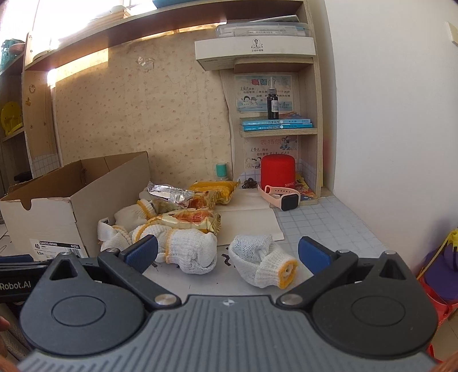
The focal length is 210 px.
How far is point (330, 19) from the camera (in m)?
0.33
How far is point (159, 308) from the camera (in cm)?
5.2
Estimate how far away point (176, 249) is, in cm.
25.6
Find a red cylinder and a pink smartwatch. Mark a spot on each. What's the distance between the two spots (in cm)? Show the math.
Red cylinder: pixel (277, 167), depth ≈ 43.7 cm
Pink smartwatch: pixel (285, 198), depth ≈ 40.3 cm
Difference in the image plane ≈ 6.3 cm
Depth difference = 43.7 - 40.3 = 3.4 cm
Total distance = √(difference in the image plane² + depth difference²) = √(6.3² + 3.4²) = 7.2 cm
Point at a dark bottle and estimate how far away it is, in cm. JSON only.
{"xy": [272, 100], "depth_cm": 41.7}
